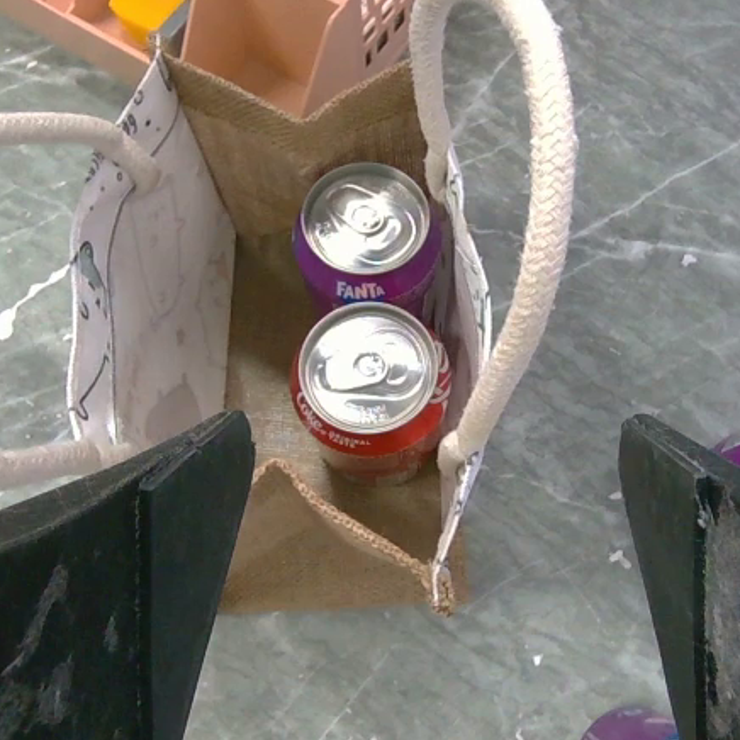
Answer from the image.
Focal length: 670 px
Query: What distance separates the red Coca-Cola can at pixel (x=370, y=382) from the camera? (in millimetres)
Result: 257
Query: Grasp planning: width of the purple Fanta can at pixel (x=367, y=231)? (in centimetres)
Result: 6.2
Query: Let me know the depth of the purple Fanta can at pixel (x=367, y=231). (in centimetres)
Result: 27.9
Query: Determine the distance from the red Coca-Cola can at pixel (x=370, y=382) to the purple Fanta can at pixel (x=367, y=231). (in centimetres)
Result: 6.6
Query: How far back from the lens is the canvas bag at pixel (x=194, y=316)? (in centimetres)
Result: 33.7
